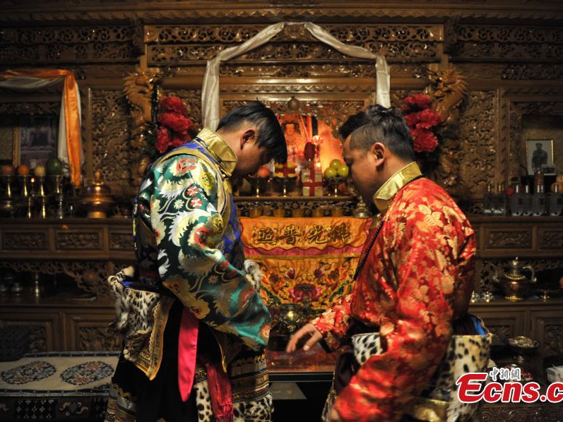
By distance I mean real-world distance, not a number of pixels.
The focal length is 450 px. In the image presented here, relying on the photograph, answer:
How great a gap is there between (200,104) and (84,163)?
1351mm

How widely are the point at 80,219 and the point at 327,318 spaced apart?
10.4 ft

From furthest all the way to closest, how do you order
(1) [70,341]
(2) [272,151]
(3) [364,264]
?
(1) [70,341] → (2) [272,151] → (3) [364,264]

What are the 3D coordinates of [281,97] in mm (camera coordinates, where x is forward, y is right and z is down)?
(4516, 0, -1133)

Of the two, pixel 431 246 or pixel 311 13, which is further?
pixel 311 13

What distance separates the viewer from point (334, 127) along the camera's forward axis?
4.52 metres

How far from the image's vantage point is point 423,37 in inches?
176

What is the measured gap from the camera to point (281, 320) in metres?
3.15

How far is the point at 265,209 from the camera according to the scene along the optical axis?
4.46 meters

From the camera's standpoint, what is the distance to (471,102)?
4.63 m

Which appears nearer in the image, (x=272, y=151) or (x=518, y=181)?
(x=272, y=151)

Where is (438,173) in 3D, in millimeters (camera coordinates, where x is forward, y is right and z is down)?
(4422, 1534, -370)

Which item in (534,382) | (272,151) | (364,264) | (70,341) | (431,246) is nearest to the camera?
(431,246)

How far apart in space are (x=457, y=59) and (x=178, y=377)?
4317mm

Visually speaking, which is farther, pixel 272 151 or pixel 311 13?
pixel 311 13

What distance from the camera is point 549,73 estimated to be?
4667mm

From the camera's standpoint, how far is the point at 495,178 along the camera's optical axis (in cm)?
468

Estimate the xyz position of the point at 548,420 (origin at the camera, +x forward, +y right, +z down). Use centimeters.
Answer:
(278, 164, 129)

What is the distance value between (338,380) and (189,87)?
371 cm

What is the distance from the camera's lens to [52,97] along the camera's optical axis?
4.65 metres

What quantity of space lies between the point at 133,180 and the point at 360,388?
3890 millimetres

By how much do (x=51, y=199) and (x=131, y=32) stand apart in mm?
1910

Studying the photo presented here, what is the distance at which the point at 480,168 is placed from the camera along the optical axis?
4673 mm
